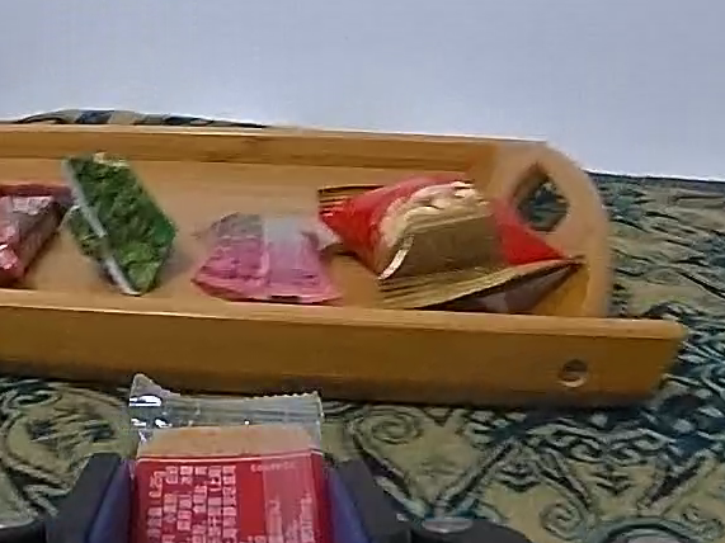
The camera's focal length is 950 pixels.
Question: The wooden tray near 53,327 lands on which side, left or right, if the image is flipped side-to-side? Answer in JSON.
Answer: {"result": "right"}

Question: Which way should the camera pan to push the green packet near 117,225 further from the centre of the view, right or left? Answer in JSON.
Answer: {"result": "right"}

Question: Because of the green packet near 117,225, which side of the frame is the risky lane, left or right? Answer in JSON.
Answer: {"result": "left"}

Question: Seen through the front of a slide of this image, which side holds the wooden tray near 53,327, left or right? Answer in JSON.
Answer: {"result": "left"}

